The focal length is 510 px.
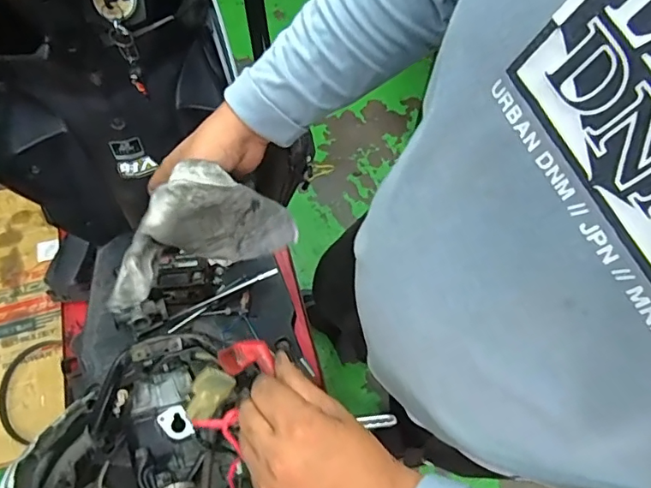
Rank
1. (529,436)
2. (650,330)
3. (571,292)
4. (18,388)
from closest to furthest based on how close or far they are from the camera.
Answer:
1. (650,330)
2. (571,292)
3. (529,436)
4. (18,388)

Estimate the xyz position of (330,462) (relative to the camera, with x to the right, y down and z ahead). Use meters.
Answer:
(0.003, 0.139, 0.322)

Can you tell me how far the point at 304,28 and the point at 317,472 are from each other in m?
0.36

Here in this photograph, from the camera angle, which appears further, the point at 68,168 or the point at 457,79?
the point at 68,168

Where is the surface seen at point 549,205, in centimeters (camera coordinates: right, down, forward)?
(9.5, -1.7, 22.1)

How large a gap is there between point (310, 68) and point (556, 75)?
275 mm

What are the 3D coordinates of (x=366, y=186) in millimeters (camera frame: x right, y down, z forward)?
(128, -184, 1622)

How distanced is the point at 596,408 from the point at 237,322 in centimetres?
81.4

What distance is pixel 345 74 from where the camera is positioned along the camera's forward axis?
0.45 meters

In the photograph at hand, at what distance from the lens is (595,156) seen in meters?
0.20

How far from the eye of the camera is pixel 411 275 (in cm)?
31.2

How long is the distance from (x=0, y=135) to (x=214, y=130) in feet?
1.70

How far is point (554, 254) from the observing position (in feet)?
0.74

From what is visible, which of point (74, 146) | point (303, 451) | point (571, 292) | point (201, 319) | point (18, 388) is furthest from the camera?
point (18, 388)

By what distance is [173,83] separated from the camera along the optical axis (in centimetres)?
81.3

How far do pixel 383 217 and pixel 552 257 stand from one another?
0.13 meters

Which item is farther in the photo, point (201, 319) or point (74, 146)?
point (201, 319)

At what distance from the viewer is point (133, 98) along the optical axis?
782 mm

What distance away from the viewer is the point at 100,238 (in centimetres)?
108.0

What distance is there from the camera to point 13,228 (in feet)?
5.04

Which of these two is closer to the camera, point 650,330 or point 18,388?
point 650,330

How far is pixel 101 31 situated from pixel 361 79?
1.365 ft

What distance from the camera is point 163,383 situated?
77.5 cm
